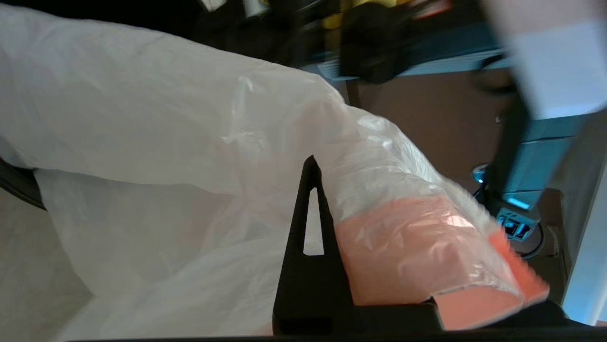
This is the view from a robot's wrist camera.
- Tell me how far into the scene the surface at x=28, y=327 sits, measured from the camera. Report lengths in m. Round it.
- 0.43 m
